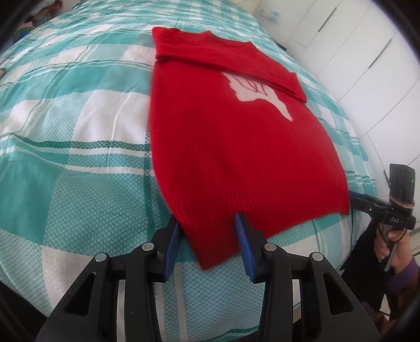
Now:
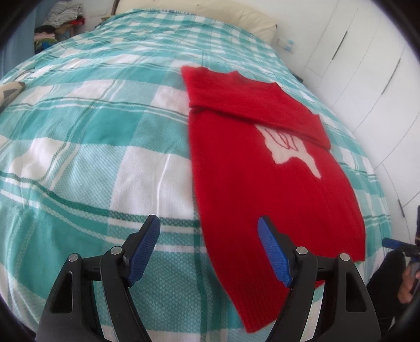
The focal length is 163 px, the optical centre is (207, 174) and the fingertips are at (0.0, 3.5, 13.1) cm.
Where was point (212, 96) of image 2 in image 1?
[179, 49]
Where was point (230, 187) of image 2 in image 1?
[186, 115]
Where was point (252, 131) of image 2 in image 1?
[217, 76]
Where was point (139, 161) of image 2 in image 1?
[102, 99]
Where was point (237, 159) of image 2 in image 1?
[198, 95]
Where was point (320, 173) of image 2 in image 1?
[291, 116]
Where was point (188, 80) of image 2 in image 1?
[157, 38]
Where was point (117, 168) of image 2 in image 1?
[82, 107]
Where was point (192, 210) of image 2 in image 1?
[144, 135]
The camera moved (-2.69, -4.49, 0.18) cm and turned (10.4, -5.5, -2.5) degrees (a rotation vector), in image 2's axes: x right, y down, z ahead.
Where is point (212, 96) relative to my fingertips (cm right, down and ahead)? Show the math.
Match in image 1: (179, 49)
Lens distortion: too large to triangulate
Estimated depth ≈ 26.6 cm
Right of the camera ≈ 0.8 cm
Down from the camera ≈ -13.9 cm
Offset = (right, down, depth) − fingertips = (0.8, -13.9, 26.6) − (0.0, 3.5, 13.1) = (0.8, -17.4, 13.5) cm
Between the fingers? no
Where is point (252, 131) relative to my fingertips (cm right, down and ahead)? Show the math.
Match in image 1: (217, 76)
Lens distortion: too large to triangulate
Estimated depth ≈ 24.8 cm
Right of the camera ≈ 7.2 cm
Down from the camera ≈ -7.0 cm
Offset = (right, down, depth) − fingertips = (7.2, -7.0, 24.8) − (0.0, 3.5, 13.1) = (7.2, -10.5, 11.7) cm
Between the fingers? no
